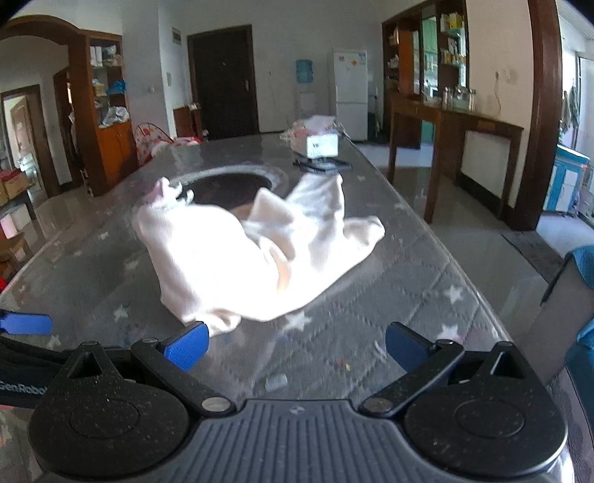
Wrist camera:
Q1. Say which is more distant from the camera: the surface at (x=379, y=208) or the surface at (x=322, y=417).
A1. the surface at (x=379, y=208)

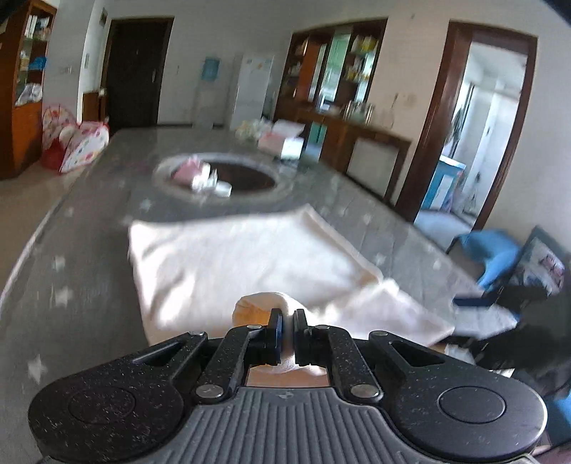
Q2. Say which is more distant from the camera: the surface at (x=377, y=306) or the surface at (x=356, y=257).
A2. the surface at (x=356, y=257)

